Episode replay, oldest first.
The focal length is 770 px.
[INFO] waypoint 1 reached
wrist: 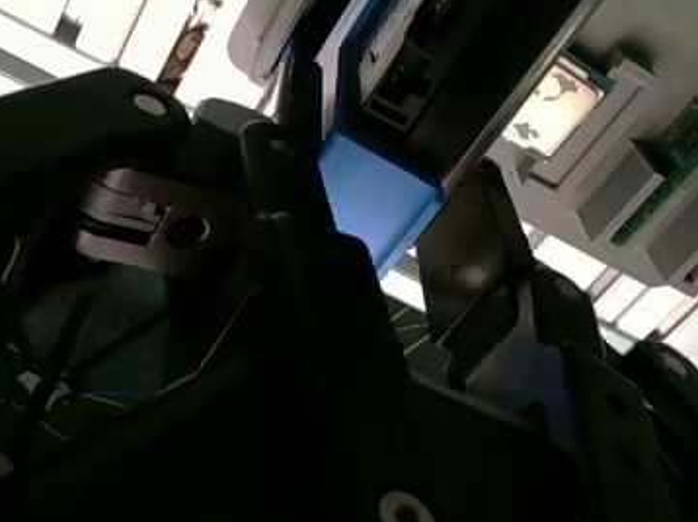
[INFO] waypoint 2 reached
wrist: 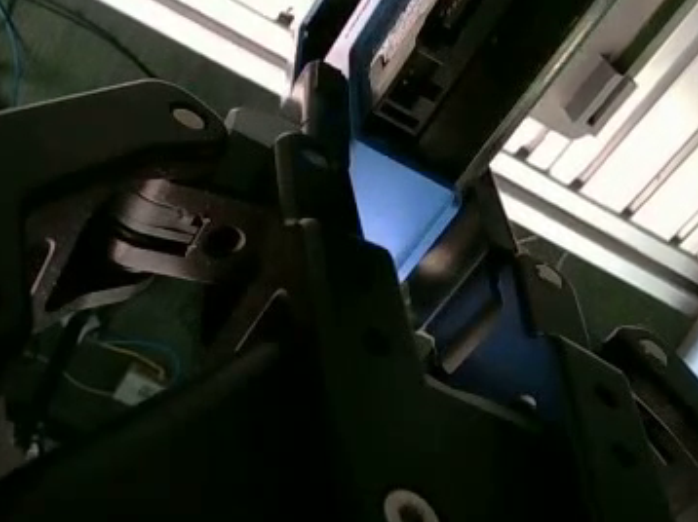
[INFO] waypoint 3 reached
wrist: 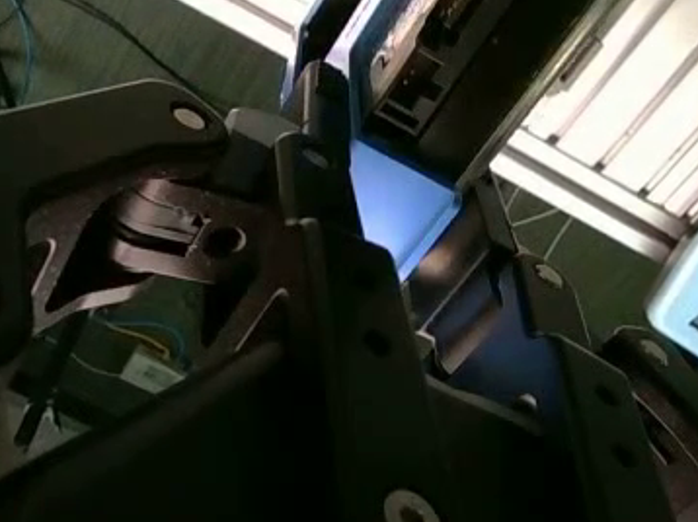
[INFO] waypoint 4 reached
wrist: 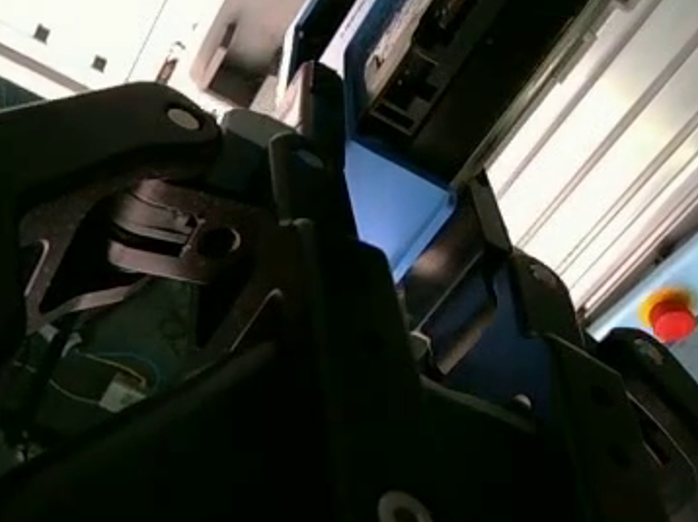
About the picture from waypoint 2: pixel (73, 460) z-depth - 0.066 metres
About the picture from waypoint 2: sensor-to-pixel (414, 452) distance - 0.077 metres
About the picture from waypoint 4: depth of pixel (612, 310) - 0.568 metres
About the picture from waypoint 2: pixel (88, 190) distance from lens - 0.091 metres
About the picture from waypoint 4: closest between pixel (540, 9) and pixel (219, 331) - pixel (219, 331)
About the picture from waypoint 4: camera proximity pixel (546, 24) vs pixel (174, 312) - pixel (546, 24)
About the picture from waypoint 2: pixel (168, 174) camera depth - 0.103 metres
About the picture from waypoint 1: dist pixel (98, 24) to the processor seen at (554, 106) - 0.165 metres
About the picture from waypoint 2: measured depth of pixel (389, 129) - 0.145 metres
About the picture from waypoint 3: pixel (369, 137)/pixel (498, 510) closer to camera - pixel (498, 510)
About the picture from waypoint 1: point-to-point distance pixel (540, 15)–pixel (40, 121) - 0.072 metres
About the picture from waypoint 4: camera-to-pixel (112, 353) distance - 1.719 metres
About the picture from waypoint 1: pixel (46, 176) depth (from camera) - 0.087 metres
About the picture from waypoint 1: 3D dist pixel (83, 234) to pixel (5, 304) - 0.034 metres
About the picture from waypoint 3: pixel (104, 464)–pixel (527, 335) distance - 0.067 metres
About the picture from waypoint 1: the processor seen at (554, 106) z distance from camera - 0.267 metres
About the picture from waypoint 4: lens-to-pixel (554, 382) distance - 0.100 metres
